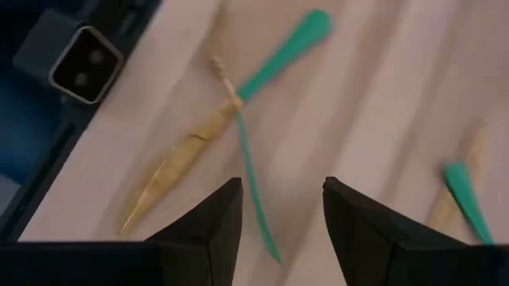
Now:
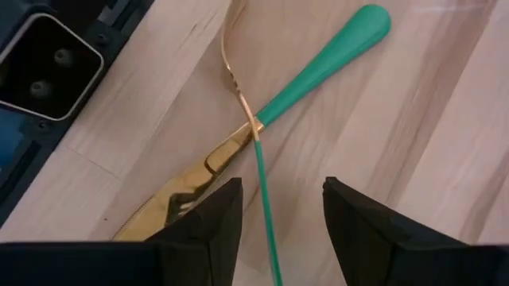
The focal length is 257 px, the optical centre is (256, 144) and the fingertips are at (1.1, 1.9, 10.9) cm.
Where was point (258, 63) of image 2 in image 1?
[237, 56]
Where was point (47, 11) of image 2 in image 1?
[89, 24]
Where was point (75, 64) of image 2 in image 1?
[104, 61]
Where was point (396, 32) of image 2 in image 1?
[336, 29]
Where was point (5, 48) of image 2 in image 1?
[61, 54]
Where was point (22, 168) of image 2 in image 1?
[61, 144]
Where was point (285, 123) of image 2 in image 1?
[259, 100]
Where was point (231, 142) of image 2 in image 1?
[219, 115]
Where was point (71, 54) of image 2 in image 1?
[101, 54]
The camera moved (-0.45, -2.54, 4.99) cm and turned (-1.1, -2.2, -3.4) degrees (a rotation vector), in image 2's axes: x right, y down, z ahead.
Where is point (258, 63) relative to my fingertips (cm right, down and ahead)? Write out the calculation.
In image 1: (237, 56)
Lens distortion: small
Without the rotation = (237, 56) rotated by (1.1, 2.2, 3.4) degrees = (252, 50)
Parallax in y = 50 − 63 = -13 px
Pixels from centre = 50 − 144 = -94 px
Depth = (focal length × move down − pixels from centre × move ahead) / parallax = (257 × (-2.54) − (-94) × 4.99) / (-13) = (-652.78 − (-469.06)) / (-13) = -183.72 / (-13) = 14.1 cm
Right of the camera = (x − centre x) × depth / focal length = (258 − 256) × 14.1 / 257 = 0.1 cm
Down from the camera = (y − centre y) × depth / focal length = (63 − 144) × 14.1 / 257 = -4.4 cm
From the fingertips = (right, down, depth) − fingertips = (0.1, -4.4, 14.1) − (1.1, 1.9, 10.9) = (-1.0, -6.3, 3.2) cm
If I closed now, would that point be between the fingertips? no
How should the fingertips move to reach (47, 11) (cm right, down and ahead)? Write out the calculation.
In image 1: (89, 24)
Lens distortion: small
Without the rotation = (89, 24) rotated by (1.1, 2.2, 3.4) degrees = (109, 12)
Parallax in x = 109 − 47 = 62 px
Pixels from centre = 109 − 256 = -147 px
Depth = (focal length × move right − pixels from centre × move ahead) / parallax = (257 × (-0.45) − (-147) × 4.99) / 62 = (-115.65 − (-733.53)) / 62 = 617.88 / 62 = 10.0 cm
Right of the camera = (x − centre x) × depth / focal length = (47 − 256) × 10.0 / 257 = -8.1 cm
Down from the camera = (y − centre y) × depth / focal length = (11 − 144) × 10.0 / 257 = -5.2 cm
From the fingertips = (right, down, depth) − fingertips = (-8.1, -5.2, 10.0) − (1.1, 1.9, 10.9) = (-9.2, -7.1, -0.9) cm
If I closed now, would that point be between the fingertips? no
